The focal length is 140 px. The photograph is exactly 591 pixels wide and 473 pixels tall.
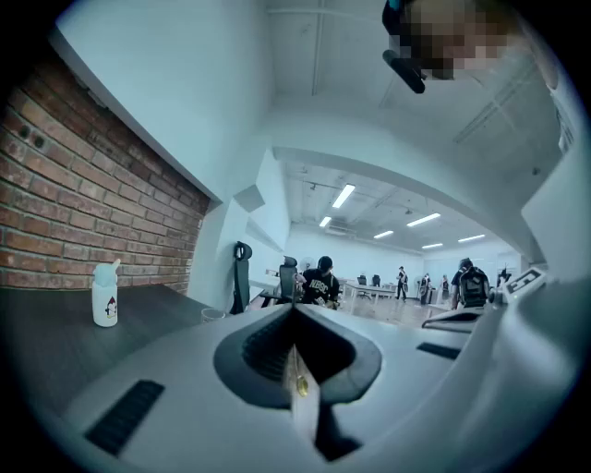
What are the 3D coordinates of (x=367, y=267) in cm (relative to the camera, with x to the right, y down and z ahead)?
(258.5, 107.7, 453.5)

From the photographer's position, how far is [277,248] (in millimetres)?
3992

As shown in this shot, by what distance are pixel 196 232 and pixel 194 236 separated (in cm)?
3.7

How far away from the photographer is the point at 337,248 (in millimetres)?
4645

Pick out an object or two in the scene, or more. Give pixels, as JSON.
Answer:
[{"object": "spoon", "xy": [301, 384]}]

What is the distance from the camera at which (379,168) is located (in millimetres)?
1169

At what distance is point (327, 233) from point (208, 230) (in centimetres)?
419.0

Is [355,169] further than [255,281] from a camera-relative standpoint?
No

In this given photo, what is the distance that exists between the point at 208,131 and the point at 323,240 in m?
4.408

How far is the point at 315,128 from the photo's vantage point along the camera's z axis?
3.991ft

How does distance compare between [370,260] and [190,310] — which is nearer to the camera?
[190,310]

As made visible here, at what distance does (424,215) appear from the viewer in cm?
319.6

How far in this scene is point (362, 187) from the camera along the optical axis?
3.006 meters

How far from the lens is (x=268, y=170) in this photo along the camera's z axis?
4.120 ft

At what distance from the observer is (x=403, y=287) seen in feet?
14.076

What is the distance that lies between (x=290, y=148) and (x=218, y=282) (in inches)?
52.83

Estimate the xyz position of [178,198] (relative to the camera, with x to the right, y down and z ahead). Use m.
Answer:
(-0.708, -0.238, 0.692)

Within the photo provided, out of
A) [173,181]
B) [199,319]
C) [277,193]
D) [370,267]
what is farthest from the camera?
[370,267]
